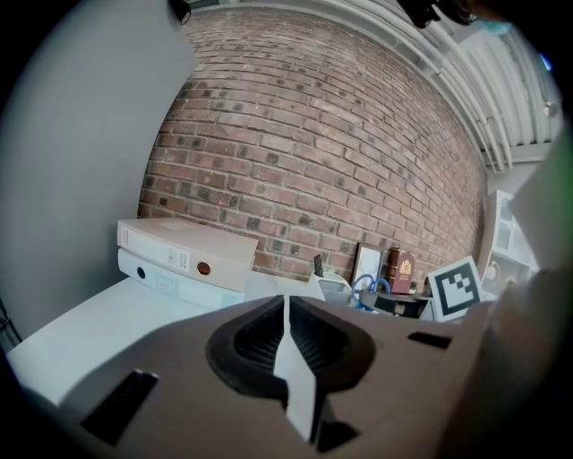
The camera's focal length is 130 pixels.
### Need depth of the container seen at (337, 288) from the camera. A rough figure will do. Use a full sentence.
The camera sees the container seen at (337, 288) at a depth of 31 centimeters.

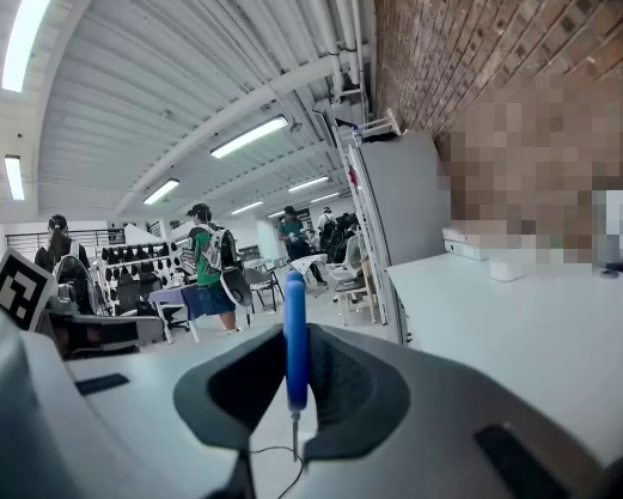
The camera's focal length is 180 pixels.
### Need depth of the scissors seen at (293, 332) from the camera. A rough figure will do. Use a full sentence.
The camera sees the scissors seen at (293, 332) at a depth of 10 centimeters.

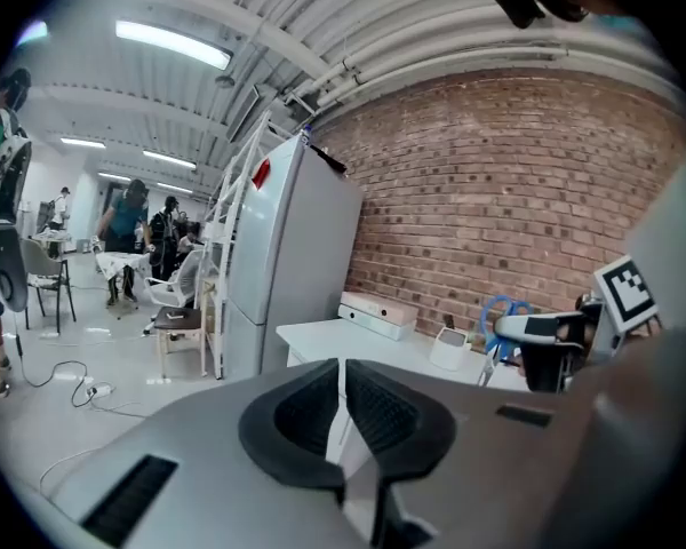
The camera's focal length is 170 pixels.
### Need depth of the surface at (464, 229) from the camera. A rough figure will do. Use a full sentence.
The camera sees the surface at (464, 229) at a depth of 72 centimeters.

